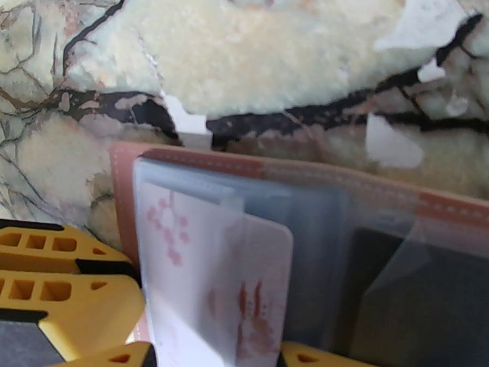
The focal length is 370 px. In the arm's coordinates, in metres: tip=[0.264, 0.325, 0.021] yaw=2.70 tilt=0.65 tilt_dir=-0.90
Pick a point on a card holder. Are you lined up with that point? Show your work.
Card holder: pixel (445, 204)
Going straight down, the gripper lands at: (237, 320)
Gap right in the image ≈ 0.048 m
Gap up in the image ≈ 0.039 m
Image right, in the arm's axes = (cos(yaw), sin(yaw)) = (cos(2.70), sin(2.70)) = (-0.904, 0.427)
Image up, in the arm's axes = (-sin(yaw), cos(yaw)) = (-0.427, -0.904)
Move = gap right * image right + gap up * image up = 0.048 * (-0.904, 0.427) + 0.039 * (-0.427, -0.904) = (-0.060, -0.015) m
Goal = tip + move = (0.264, 0.325) + (-0.060, -0.015) = (0.204, 0.310) m
Distance to move = sqrt((-0.060)^2 + (-0.015)^2) = 0.062 m
Lined up (within 0.02 m)? 0.062 >= 0.02, so no
